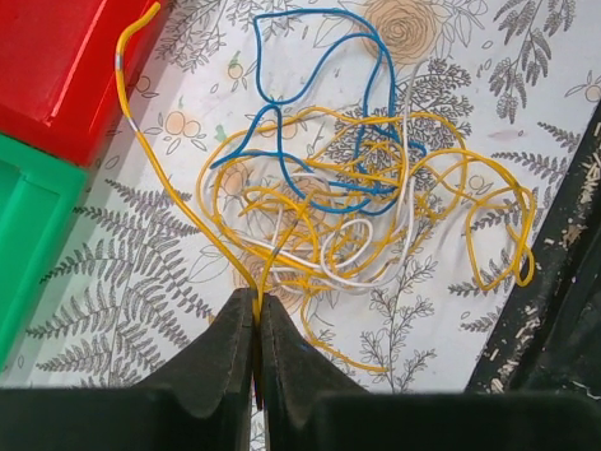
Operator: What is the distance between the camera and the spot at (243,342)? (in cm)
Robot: 10.0 cm
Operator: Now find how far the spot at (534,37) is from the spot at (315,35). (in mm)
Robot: 112 mm
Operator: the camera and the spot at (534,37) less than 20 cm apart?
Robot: no
